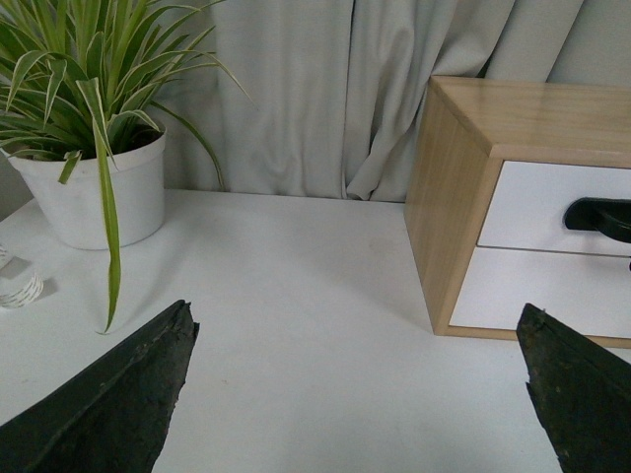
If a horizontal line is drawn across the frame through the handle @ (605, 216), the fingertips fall below it.
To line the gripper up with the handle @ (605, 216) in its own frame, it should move 213 mm right and 66 mm down.
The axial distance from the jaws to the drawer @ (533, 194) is 208 mm.
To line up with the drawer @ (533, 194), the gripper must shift right.
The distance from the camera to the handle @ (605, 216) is 300 mm.
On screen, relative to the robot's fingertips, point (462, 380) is lower.
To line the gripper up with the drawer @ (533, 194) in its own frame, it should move 163 mm right and 55 mm down.
